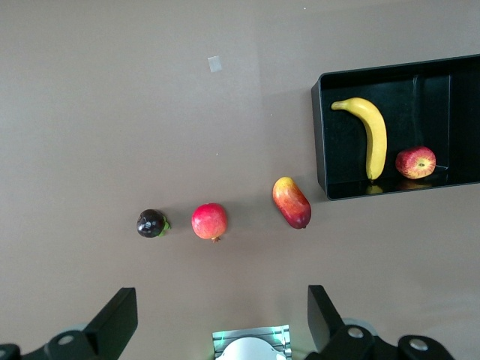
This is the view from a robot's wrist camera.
> How far is the black box from where the picture was taken in centimetres?
57.8 cm
> Does the pomegranate have a width larger than 10 cm?
Nope
> Would a 8 cm slot accommodate the mango widthwise?
Yep
> How wide do my fingers need to spread to hold the small dark purple fruit in centimetres?
6.8 cm
